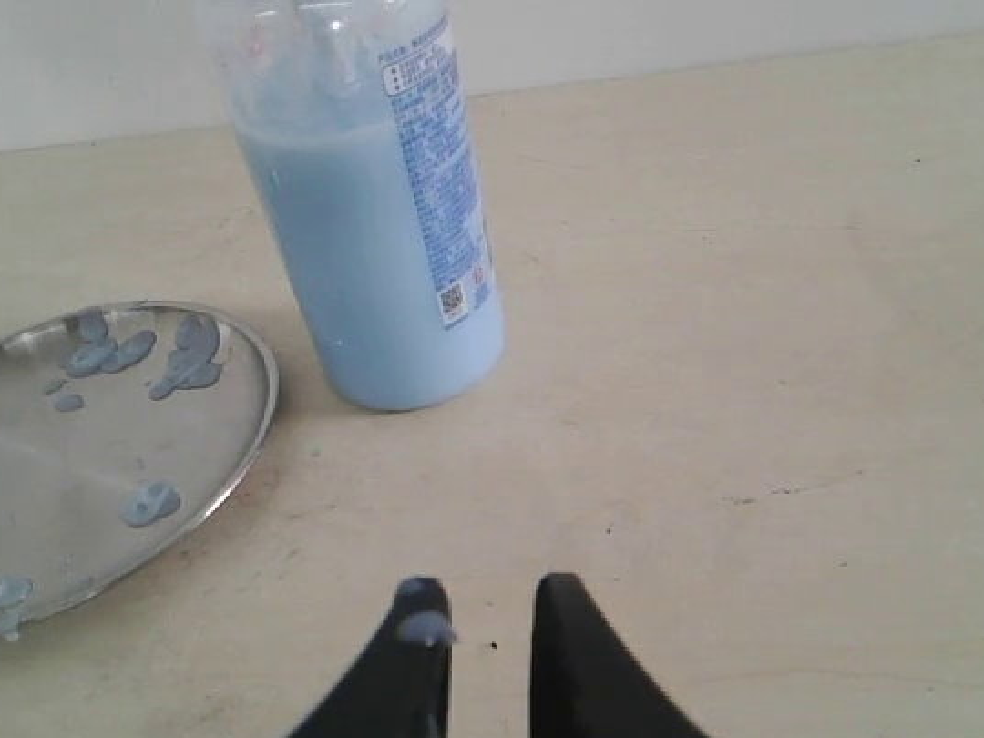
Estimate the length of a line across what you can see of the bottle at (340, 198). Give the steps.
Actual size ≈ 8.1 cm
Opposite edges: (266, 212), (476, 173)
Size in the image = √((476 - 266)² + (212 - 173)²) = 214 px
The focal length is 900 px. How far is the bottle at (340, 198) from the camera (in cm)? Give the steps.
Distance from the camera = focal length × actual size / size in the image = 900 × 8.1 / 214 = 34.1 cm
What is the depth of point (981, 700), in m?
0.252
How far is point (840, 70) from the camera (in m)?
0.580
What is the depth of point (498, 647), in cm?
28.9
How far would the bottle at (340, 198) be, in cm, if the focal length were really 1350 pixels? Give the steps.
Distance from the camera = focal length × actual size / size in the image = 1350 × 8.1 / 214 = 51.1 cm
